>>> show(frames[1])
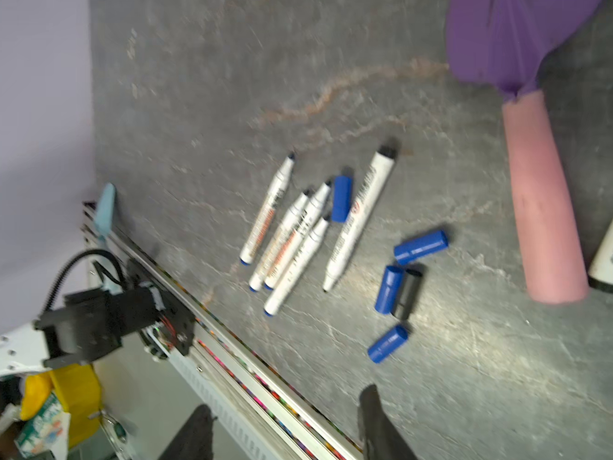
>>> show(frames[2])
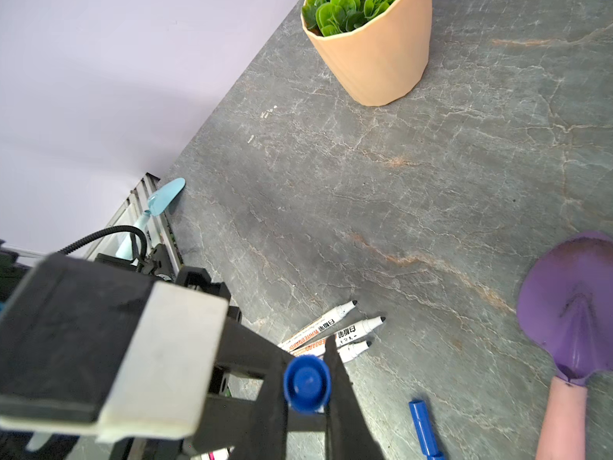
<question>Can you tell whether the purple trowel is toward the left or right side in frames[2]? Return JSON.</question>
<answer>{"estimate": "right"}</answer>
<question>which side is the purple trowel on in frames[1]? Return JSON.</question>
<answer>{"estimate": "right"}</answer>
